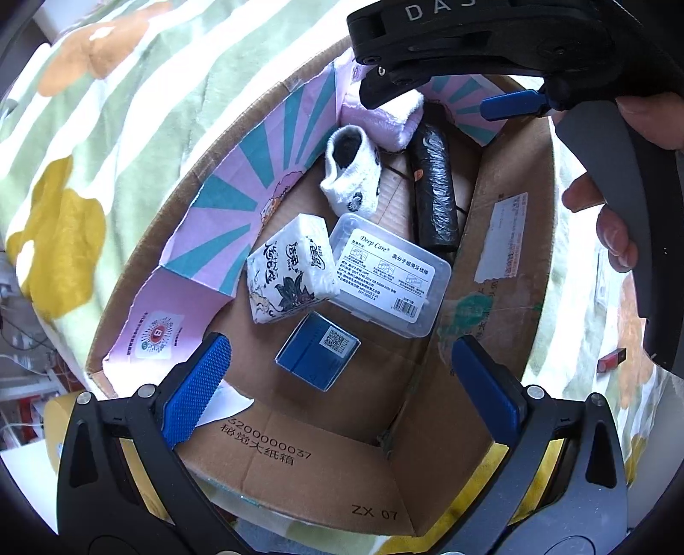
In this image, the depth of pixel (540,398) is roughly 5.7cm.
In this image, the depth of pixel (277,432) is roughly 13.0cm.
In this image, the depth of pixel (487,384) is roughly 7.3cm.
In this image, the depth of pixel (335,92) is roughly 14.3cm.
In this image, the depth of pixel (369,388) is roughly 16.0cm.
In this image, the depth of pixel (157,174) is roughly 18.1cm.
